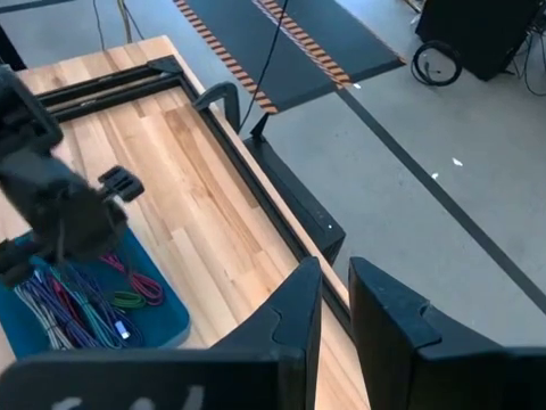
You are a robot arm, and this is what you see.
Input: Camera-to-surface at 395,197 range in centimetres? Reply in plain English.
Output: The picture puts the surface at 395,197 at a depth of 178 cm.
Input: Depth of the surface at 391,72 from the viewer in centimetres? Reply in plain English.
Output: The depth of the surface at 391,72 is 233 cm.
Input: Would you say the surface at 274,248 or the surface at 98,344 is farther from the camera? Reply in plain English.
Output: Between the surface at 274,248 and the surface at 98,344, the one lying at greater depth is the surface at 274,248.
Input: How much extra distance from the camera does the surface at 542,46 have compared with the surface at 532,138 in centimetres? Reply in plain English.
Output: Taking the surface at 532,138 as the reference, the surface at 542,46 is farther away by 47 cm.
